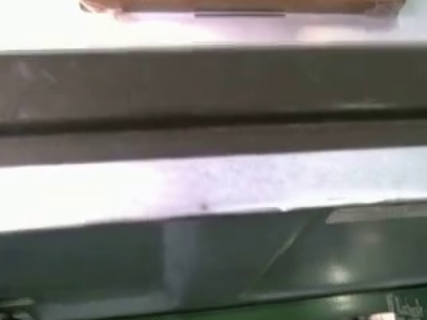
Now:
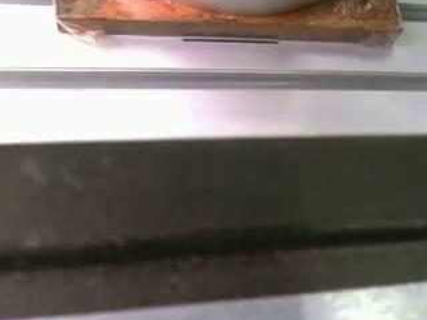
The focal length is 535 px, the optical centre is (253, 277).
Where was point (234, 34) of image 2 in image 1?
[243, 8]
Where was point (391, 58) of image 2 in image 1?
[395, 28]
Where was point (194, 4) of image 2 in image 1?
out of view
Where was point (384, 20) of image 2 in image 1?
out of view
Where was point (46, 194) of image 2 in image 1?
[32, 86]
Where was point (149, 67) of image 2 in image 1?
[164, 42]
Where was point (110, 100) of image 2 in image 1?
hidden
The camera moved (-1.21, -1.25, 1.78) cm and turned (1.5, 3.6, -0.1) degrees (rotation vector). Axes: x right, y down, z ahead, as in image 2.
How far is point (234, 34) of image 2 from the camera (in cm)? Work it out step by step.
In image 1: (243, 8)
Lens distortion: small
With the camera's turn undone = (243, 8) rotated by (-1.5, -3.6, 0.1) degrees = (210, 24)
Disparity in x = 210 - 234 = -24 px
Pixels from centre = 210 - 253 = -43 px
Depth = (focal length · move right - pixels from centre · move ahead) / disparity = (535 · (-1.21) - (-43) · 1.78) / (-24) = (-647.35 - (-76.54)) / (-24) = -570.81 / (-24) = 23.8 cm
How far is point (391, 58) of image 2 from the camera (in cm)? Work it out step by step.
In image 1: (395, 28)
Lens distortion: small
With the camera's turn undone = (395, 28) rotated by (-1.5, -3.6, 0.1) degrees = (359, 48)
Disparity in x = 359 - 391 = -32 px
Pixels from centre = 359 - 253 = 106 px
Depth = (focal length · move right - pixels from centre · move ahead) / disparity = (535 · (-1.21) - 106 · 1.78) / (-32) = (-647.35 - 188.68) / (-32) = -836.03 / (-32) = 26.1 cm
